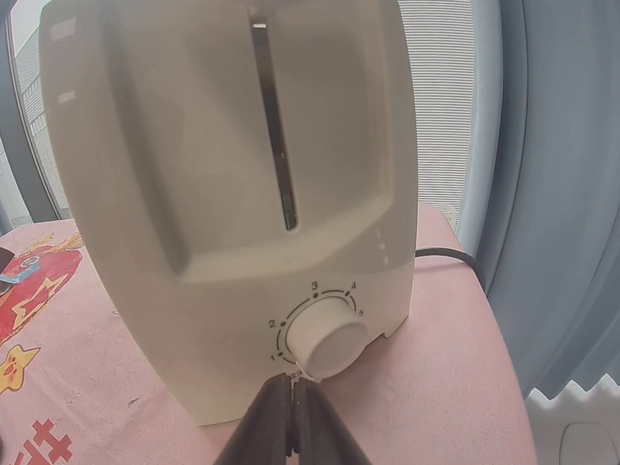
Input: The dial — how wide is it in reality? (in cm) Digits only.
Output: 2.8
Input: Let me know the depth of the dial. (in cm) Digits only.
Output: 8.1
